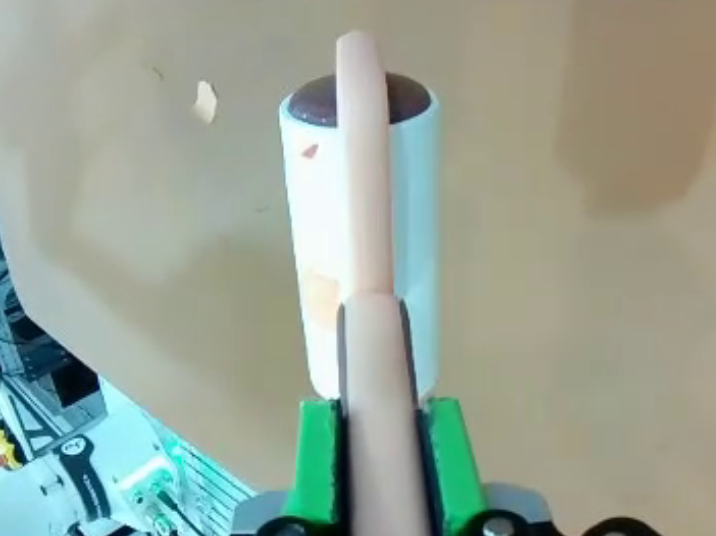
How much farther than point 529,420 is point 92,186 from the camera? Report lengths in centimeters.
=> Estimated 31.3 cm.
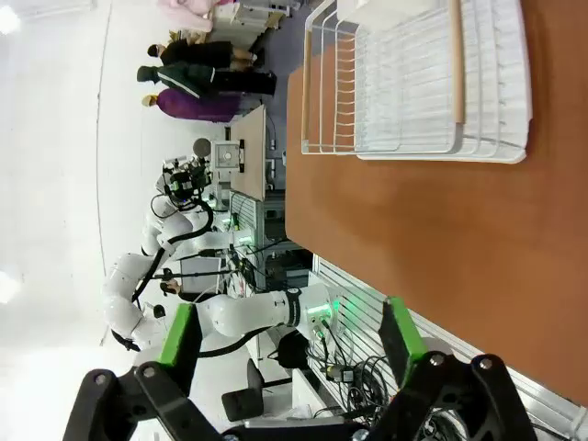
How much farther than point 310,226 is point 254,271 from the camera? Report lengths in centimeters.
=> Estimated 115.9 cm.
